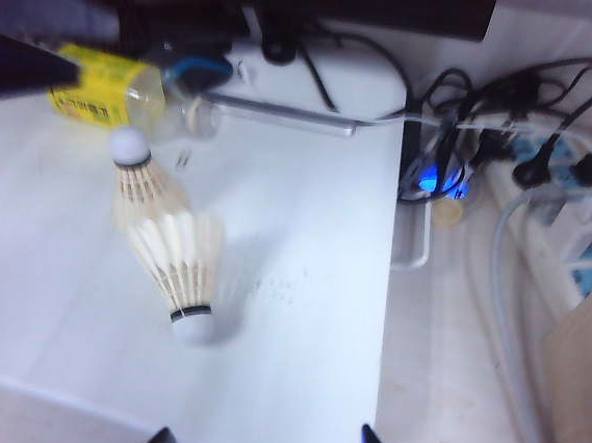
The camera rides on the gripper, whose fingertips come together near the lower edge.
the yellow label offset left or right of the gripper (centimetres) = 18.8 to the left
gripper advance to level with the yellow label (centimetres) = 35.0
